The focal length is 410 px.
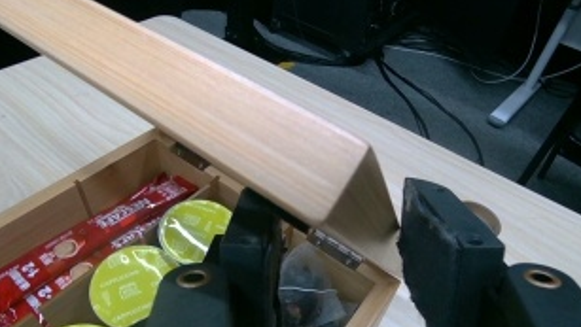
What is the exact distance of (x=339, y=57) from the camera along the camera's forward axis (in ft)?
6.004

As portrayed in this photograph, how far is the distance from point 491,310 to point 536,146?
5.724 feet

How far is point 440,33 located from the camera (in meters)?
2.176

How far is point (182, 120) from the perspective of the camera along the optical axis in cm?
7.8

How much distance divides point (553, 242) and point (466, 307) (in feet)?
1.267

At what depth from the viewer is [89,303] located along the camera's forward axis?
25.2cm

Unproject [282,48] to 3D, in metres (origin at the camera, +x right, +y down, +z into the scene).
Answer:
(-0.031, -0.506, 1.838)

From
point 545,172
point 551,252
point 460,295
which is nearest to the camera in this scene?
point 460,295

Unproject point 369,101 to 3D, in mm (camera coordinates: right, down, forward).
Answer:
(322, -251, 1664)

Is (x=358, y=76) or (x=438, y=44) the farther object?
(x=438, y=44)

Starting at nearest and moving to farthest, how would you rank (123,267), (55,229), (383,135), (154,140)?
(123,267)
(55,229)
(154,140)
(383,135)

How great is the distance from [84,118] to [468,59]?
1.958 m

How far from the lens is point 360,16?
5.559 feet

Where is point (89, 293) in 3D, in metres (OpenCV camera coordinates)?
(-0.113, 0.074, 0.233)

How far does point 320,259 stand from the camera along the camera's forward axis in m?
0.272

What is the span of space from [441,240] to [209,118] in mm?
49

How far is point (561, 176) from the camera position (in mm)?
1424

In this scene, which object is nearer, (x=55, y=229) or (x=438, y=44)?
(x=55, y=229)

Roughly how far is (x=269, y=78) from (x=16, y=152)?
29.9cm

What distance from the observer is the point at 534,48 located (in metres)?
1.785

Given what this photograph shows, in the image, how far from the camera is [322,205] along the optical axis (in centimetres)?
7.0

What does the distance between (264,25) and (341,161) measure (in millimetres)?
1929

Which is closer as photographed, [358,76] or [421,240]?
[421,240]
